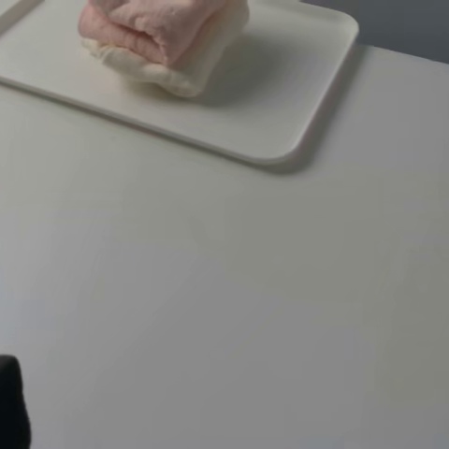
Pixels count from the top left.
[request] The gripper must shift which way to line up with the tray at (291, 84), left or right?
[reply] right
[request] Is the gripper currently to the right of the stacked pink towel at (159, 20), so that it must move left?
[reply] yes
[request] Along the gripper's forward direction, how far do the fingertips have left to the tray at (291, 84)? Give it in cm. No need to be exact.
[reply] 44 centimetres
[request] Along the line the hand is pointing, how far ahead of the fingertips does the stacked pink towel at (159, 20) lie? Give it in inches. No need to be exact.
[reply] 15 inches
